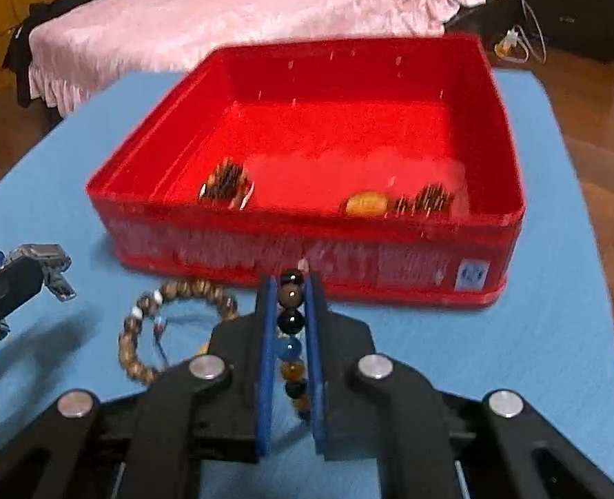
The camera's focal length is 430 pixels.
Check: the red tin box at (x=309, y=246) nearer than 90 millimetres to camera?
no
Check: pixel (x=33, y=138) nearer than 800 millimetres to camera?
no
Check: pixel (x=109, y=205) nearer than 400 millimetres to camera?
yes
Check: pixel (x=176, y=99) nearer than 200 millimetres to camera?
no
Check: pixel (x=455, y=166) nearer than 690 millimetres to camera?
yes
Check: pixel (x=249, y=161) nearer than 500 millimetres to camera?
yes
